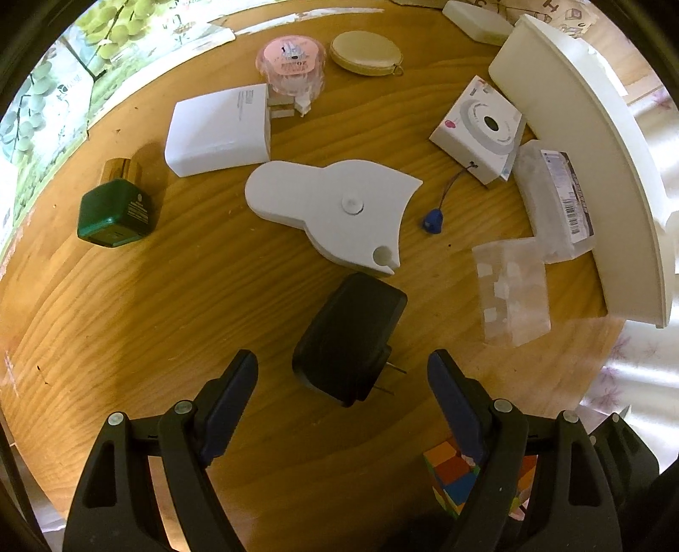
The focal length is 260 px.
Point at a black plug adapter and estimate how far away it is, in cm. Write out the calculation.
Pixel: (340, 355)
Edges: (320, 390), (383, 282)
Apparent size = √((383 − 320)² + (390 − 282)²) = 125 px
Real size ≈ 5.5 cm
Depth = focal length × real size / apparent size = 260 × 5.5 / 125 = 11.4 cm
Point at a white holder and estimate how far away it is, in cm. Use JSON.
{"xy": [350, 206], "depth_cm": 11.7}
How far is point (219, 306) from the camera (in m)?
0.126
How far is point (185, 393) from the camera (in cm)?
12.0
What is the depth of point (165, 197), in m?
0.123
